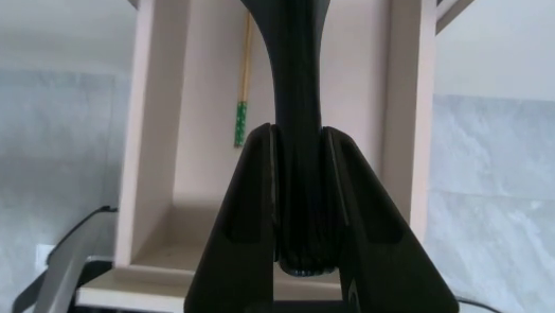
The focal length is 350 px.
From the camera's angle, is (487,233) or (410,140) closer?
(410,140)

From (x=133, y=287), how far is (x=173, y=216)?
5.83 inches

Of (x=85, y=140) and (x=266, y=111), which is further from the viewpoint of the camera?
(x=85, y=140)

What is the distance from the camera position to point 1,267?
95.6 cm

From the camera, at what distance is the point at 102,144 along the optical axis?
89.8cm

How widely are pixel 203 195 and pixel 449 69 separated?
43.9 cm

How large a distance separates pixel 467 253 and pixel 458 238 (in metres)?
0.04

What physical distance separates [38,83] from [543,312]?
1.47 metres

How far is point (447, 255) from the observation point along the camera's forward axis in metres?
0.91

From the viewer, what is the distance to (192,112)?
50.0 centimetres

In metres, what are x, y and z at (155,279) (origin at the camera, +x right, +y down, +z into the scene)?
(-0.136, 0.136, 0.386)

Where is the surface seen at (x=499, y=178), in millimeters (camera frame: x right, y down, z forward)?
(572, 57, 895)

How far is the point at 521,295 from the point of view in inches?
36.11

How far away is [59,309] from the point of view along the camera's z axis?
67.5 cm

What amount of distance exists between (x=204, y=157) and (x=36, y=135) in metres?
0.69

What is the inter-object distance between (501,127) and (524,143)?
7.2 centimetres

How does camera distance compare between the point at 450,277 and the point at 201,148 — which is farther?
the point at 450,277

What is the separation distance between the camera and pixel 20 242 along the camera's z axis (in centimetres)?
94.5

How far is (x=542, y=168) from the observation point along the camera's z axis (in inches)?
34.90

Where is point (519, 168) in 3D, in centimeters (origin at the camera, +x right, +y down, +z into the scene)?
(62.0, 2.9, 89.0)

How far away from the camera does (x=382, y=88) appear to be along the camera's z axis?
482 millimetres
